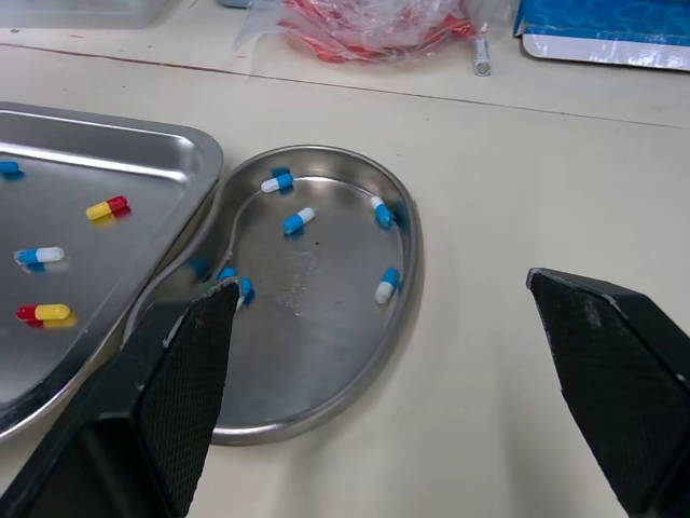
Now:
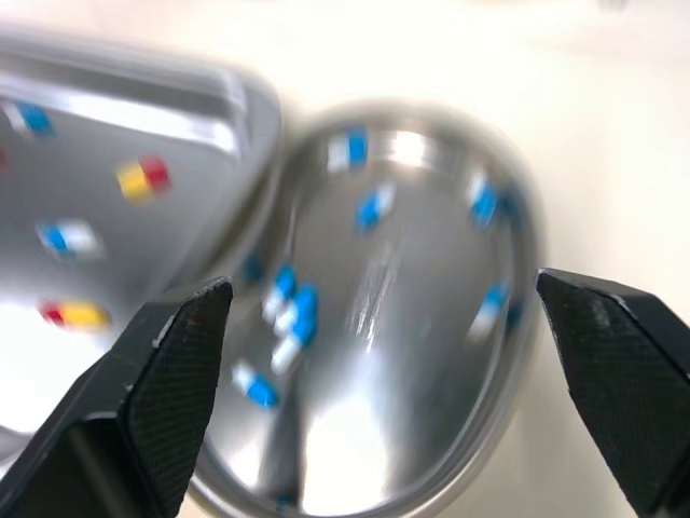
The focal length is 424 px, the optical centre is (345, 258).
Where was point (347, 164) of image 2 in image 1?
[278, 187]
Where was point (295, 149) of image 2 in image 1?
[234, 178]
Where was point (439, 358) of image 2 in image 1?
[351, 319]
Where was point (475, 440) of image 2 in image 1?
[374, 362]
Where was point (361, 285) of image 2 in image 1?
[290, 273]
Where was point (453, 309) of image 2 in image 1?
[362, 285]
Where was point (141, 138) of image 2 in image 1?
[103, 178]
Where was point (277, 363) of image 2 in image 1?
hidden
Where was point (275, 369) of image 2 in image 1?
hidden
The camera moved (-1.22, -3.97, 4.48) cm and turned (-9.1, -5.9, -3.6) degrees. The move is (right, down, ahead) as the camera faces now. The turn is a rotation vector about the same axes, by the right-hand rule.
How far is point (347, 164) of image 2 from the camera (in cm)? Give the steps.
In image 1: (278, 187)
Lens distortion: small
Corrected for the turn = (278, 187) rotated by (9.1, 5.9, 3.6) degrees = (327, 114)
Shift in y = 114 - 164 = -50 px
Pixels from centre = 114 - 258 = -144 px
Depth = (focal length * move down - pixels from centre * move ahead) / shift = (424 * (-3.97) - (-144) * 4.48) / (-50) = (-1683.28 - (-645.12)) / (-50) = -1038.16 / (-50) = 20.8 cm
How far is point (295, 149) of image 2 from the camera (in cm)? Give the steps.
In image 1: (234, 178)
Lens distortion: small
Corrected for the turn = (234, 178) rotated by (9.1, 5.9, 3.6) degrees = (283, 102)
Shift in y = 102 - 149 = -47 px
Pixels from centre = 102 - 258 = -156 px
Depth = (focal length * move down - pixels from centre * move ahead) / shift = (424 * (-3.97) - (-156) * 4.48) / (-47) = (-1683.28 - (-698.88)) / (-47) = -984.4 / (-47) = 20.9 cm
